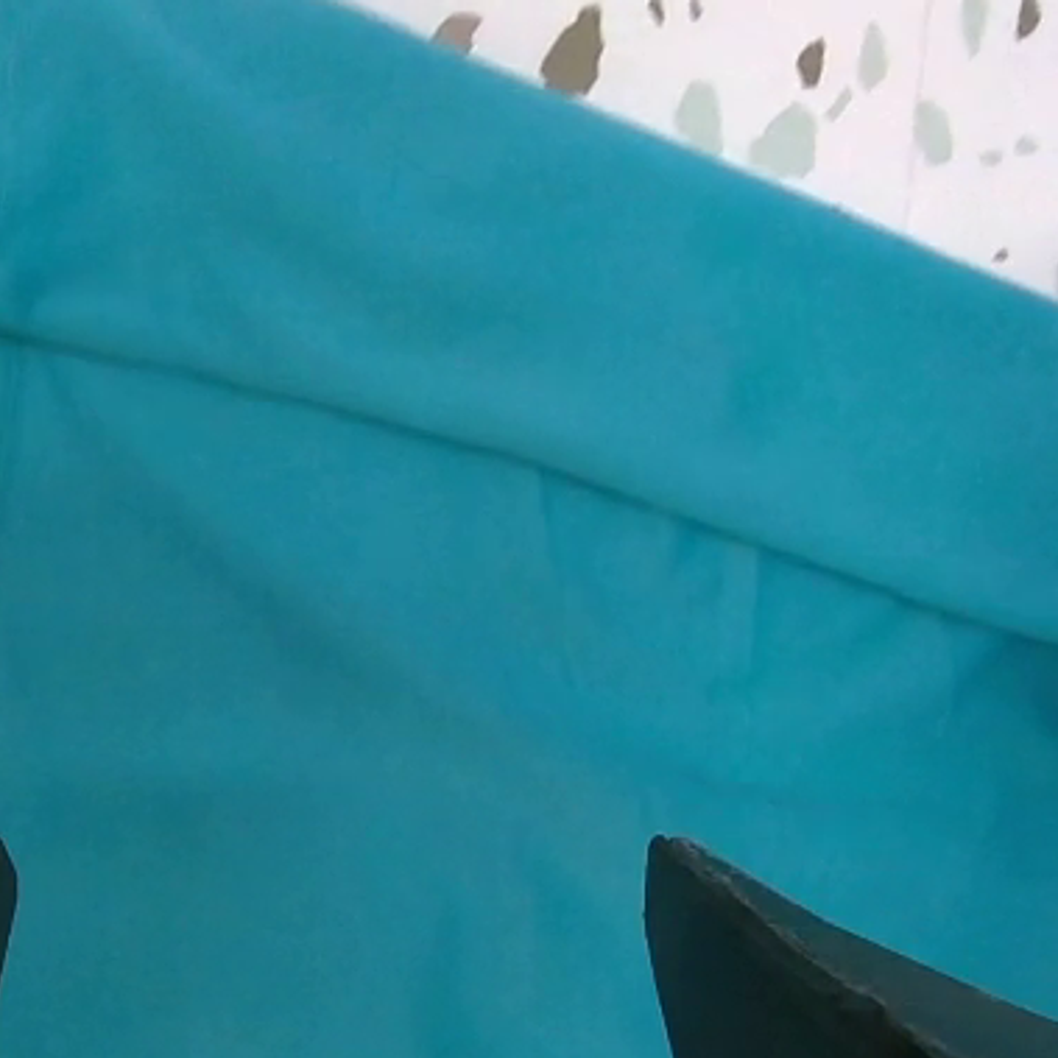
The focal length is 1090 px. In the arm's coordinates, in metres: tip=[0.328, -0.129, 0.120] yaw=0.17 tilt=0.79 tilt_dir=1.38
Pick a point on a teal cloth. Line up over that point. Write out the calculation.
Teal cloth: pixel (425, 495)
Going straight down, the gripper lands at: (180, 735)
Gap right in the picture ≈ 0.059 m
Gap up in the picture ≈ 0.055 m
Picture right, in the arm's axes = (cos(yaw), sin(yaw)) = (cos(0.17), sin(0.17)) = (0.986, 0.169)
Picture up, in the arm's axes = (-sin(yaw), cos(yaw)) = (-0.169, 0.986)
Move = gap right · picture right + gap up · picture up = 0.059 · (0.986, 0.169) + 0.055 · (-0.169, 0.986) = (0.049, 0.064) m
Goal = tip + move = (0.328, -0.129) + (0.049, 0.064) = (0.377, -0.065) m
Length of the move = √(0.049² + 0.064²) = 0.081 m
Lined up before moving (within 0.02 m)? 0.081 ≥ 0.02, so no
